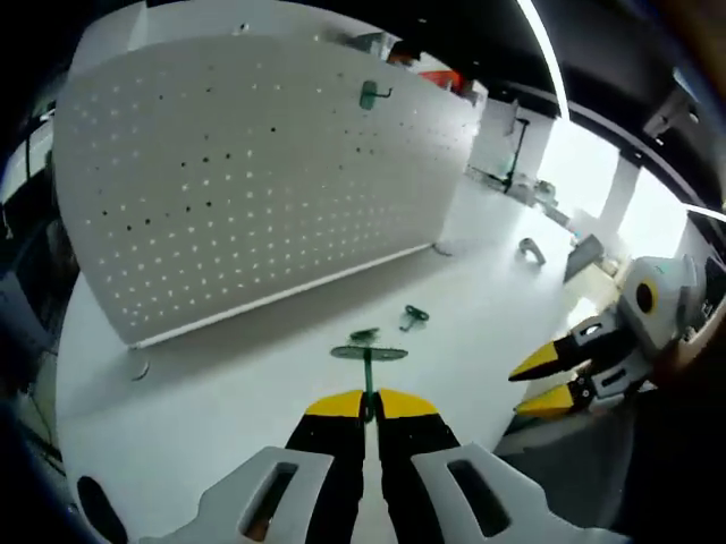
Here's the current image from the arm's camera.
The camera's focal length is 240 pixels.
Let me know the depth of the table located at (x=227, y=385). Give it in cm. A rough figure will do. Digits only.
24

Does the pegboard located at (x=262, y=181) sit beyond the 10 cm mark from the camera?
yes

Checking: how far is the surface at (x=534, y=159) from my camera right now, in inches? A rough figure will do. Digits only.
141

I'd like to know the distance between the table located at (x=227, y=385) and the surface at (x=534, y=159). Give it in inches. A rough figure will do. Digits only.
217

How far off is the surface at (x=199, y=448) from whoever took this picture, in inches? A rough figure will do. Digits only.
6

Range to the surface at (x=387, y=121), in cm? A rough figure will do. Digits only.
31

